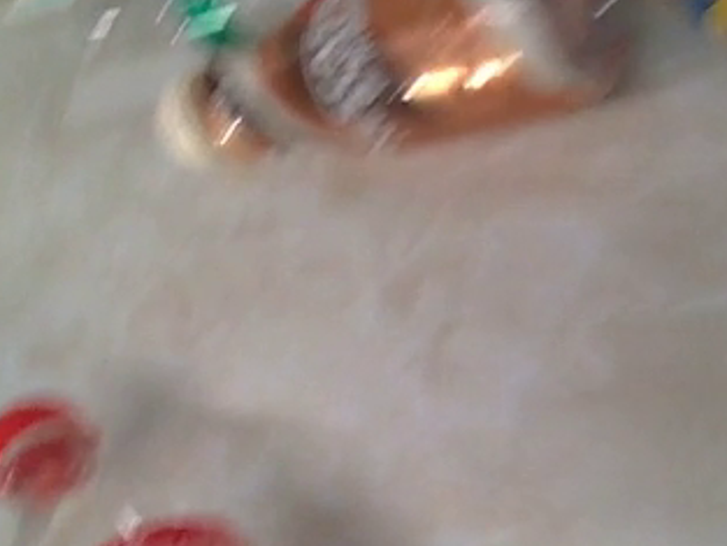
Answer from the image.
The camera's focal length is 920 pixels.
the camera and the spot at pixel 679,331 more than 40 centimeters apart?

No.

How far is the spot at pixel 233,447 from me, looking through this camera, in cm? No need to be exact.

29 centimeters.

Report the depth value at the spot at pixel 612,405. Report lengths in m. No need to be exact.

0.23 meters.

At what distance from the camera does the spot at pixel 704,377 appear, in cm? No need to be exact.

22 centimeters.

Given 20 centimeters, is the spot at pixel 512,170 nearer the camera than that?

No.

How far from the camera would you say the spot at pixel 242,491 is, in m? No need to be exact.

0.28 meters.

